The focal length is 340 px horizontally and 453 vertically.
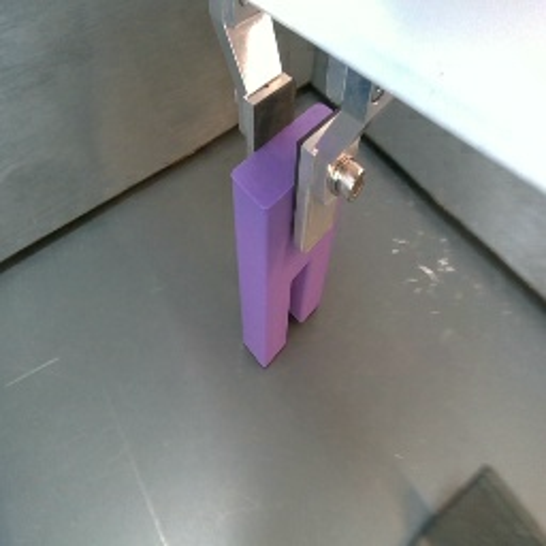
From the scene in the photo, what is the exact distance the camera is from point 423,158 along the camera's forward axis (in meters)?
0.263

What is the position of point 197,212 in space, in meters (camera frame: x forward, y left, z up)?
(0.257, 0.053, 0.037)

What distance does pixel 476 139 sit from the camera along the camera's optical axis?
62mm

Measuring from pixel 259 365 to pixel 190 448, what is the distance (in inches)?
2.06

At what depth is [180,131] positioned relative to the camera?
271mm

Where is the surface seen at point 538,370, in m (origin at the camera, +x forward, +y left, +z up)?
(0.207, -0.170, -0.044)

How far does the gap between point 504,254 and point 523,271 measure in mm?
14

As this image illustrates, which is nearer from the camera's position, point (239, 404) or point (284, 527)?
point (284, 527)

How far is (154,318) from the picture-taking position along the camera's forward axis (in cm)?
21.6

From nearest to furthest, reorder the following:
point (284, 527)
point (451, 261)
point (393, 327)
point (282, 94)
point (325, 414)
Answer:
point (282, 94)
point (284, 527)
point (325, 414)
point (393, 327)
point (451, 261)

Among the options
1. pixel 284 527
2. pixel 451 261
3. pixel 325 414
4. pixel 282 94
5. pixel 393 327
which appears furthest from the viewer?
pixel 451 261

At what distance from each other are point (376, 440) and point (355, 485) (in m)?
0.023

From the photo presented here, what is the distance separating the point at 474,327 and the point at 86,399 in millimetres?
245

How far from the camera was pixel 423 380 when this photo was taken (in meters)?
0.202

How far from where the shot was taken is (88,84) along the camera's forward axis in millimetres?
235

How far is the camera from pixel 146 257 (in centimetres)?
23.7

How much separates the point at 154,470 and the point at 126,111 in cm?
19.1

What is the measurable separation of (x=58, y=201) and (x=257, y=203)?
17.9cm

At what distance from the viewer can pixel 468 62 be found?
0.197ft

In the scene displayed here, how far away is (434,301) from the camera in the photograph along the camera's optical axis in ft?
0.745

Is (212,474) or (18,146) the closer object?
(212,474)

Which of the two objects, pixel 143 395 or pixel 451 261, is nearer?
pixel 143 395

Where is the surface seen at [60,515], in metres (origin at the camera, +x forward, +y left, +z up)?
(0.165, 0.103, -0.090)
